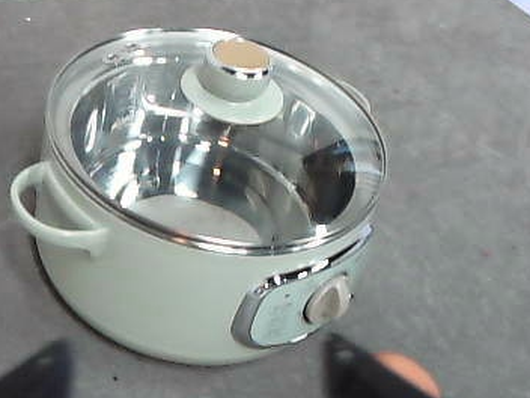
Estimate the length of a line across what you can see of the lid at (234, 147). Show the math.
Actual size: about 23.3 cm
Opposite edges: (52, 86), (377, 195)
Size in pixels = sqrt((377 - 52)^2 + (195 - 86)^2) = 343 px
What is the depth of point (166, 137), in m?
0.57
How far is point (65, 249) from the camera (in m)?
0.45
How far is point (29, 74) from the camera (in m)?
0.71
